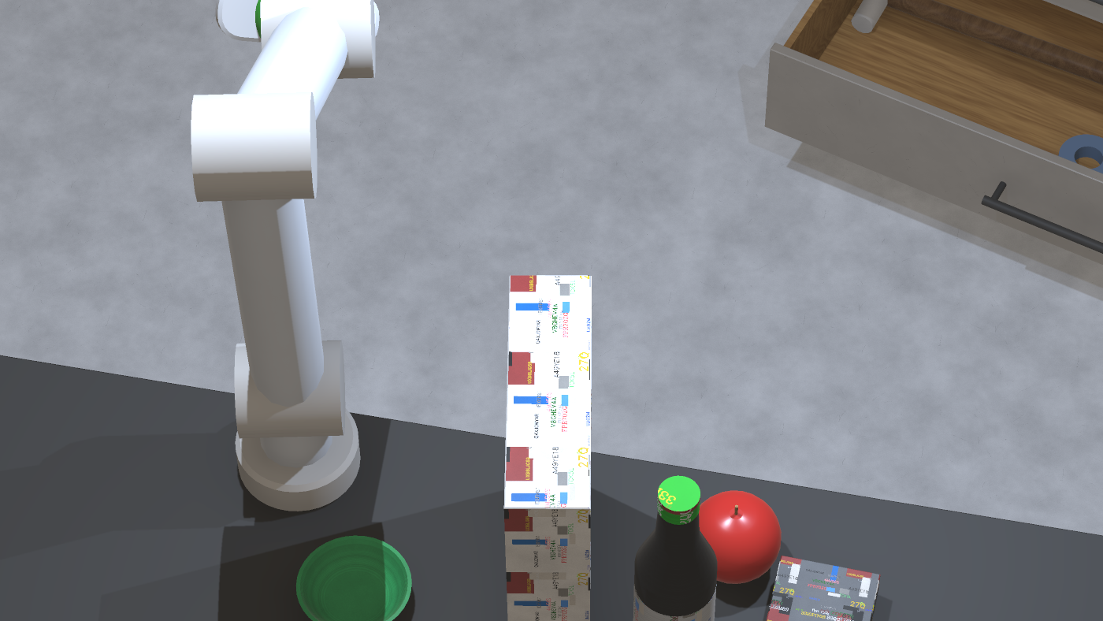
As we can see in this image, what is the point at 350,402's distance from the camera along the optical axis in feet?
12.10

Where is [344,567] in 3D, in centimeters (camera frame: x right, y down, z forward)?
(-15.9, 19.8, 254.9)

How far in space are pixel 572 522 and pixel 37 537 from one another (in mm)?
514

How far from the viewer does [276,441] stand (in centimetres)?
254.6

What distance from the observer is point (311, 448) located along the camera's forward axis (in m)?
2.55

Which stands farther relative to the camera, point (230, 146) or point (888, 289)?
point (888, 289)

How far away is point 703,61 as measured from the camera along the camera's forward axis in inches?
156.75

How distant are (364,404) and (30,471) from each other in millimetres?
1093

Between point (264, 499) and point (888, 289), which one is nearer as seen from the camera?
point (264, 499)

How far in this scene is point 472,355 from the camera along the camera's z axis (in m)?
3.72

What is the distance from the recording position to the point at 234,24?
2.56 metres

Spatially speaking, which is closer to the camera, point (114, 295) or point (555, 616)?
point (555, 616)

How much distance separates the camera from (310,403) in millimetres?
2499

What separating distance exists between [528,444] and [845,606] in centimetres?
34.2

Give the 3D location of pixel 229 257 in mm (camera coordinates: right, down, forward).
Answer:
(-371, -61, 3809)

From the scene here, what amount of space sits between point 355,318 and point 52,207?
0.40 metres

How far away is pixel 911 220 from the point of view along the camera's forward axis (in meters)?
3.83

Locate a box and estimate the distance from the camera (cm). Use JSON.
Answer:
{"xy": [548, 448], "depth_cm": 228.7}
